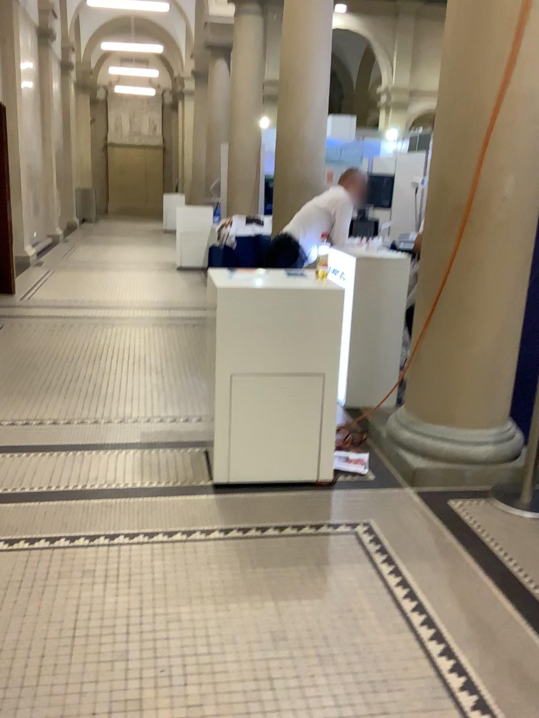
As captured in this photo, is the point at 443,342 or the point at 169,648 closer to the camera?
the point at 169,648

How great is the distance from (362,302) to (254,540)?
2091 mm

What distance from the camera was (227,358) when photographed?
320cm

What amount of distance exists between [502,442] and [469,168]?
1.41 m

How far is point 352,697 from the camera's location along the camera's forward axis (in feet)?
6.70

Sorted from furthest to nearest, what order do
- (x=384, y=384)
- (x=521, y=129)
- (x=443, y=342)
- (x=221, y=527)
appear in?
1. (x=384, y=384)
2. (x=443, y=342)
3. (x=521, y=129)
4. (x=221, y=527)

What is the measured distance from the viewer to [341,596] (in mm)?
2548

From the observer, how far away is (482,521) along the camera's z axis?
318 cm

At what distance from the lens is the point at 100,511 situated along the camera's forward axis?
3.10 metres

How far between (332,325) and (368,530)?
3.08 feet

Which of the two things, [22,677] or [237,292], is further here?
[237,292]

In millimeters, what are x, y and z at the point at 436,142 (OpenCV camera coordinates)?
(790, -1022, 3331)

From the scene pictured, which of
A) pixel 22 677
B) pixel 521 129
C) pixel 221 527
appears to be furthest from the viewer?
pixel 521 129

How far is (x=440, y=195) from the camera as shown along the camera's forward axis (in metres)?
3.37

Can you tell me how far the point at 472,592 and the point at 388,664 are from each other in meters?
0.58

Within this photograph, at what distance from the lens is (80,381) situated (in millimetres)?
4925

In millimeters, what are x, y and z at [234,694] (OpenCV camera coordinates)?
(-103, 984, 2032)

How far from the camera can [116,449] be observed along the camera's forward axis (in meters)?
3.78

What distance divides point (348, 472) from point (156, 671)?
1.89 meters

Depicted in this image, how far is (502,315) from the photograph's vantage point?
3.48 metres

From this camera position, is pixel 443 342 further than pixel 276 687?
Yes

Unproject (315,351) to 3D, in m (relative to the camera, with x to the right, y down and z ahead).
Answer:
(0.22, -0.03, 3.26)

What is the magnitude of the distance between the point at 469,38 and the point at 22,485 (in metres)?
2.92
